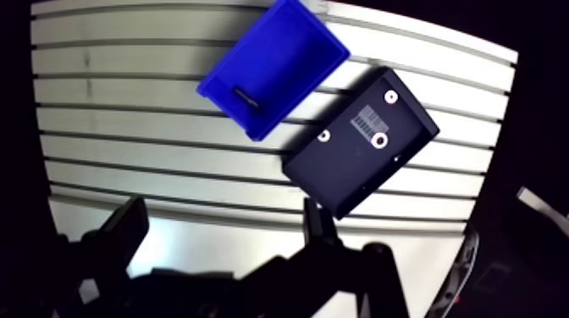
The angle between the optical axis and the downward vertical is 24 deg.
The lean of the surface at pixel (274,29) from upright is 87 deg.
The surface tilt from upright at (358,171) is 89 deg.
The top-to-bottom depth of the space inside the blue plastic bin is 7 centimeters.
